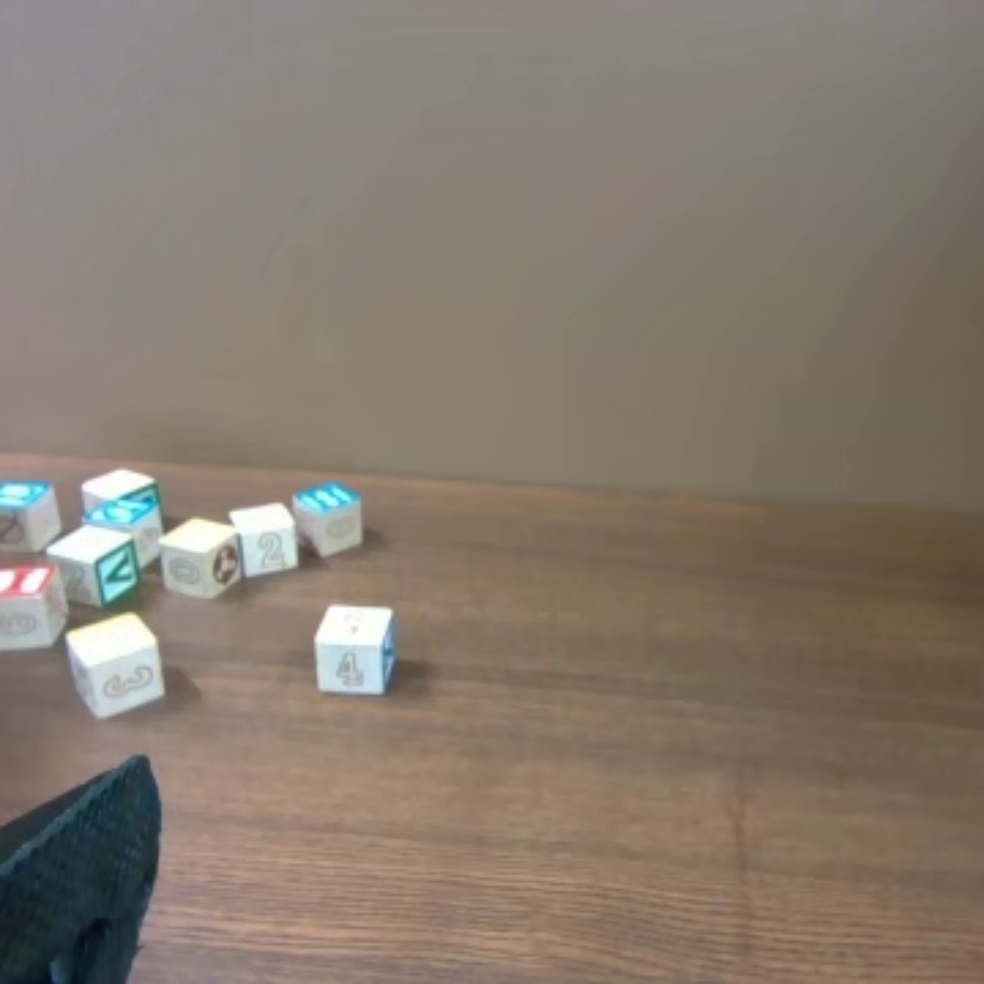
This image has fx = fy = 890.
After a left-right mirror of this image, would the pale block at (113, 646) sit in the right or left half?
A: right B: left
A
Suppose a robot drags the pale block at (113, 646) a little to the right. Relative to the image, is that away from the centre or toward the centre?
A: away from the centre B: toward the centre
B
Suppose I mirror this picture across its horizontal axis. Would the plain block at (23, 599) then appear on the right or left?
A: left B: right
A
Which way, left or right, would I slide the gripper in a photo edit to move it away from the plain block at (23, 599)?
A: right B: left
A
